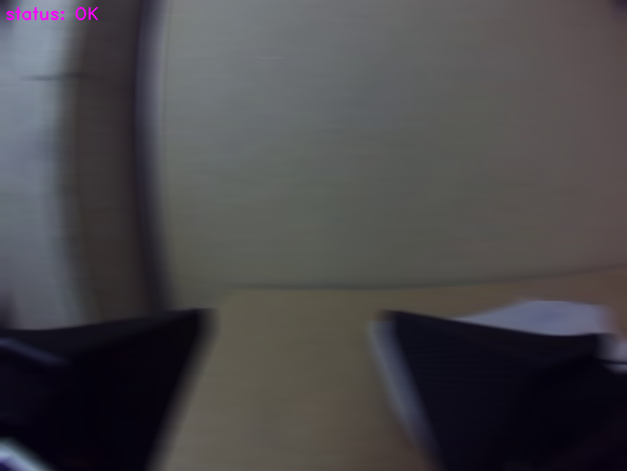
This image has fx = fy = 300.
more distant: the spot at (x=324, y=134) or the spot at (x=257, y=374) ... The spot at (x=324, y=134).
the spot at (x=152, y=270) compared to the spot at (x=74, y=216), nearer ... The spot at (x=74, y=216).
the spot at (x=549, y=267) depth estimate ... 53.3 centimetres.
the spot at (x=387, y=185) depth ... 55.0 centimetres.
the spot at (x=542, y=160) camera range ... 49.9 centimetres.
